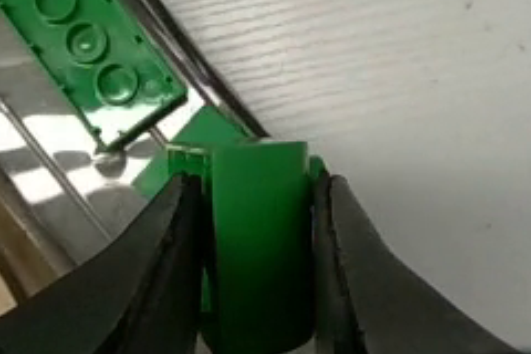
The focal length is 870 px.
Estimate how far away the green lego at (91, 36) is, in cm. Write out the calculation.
True span ≈ 3.0 cm
Opposite edges: (47, 69), (125, 11)
Span in the image = √((125 - 47)² + (69 - 11)²) = 97 px
Depth = focal length · true span / span in the image = 870 · 3.0 / 97 = 26.9 cm
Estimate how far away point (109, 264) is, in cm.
10.1
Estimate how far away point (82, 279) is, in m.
0.096
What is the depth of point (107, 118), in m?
0.271
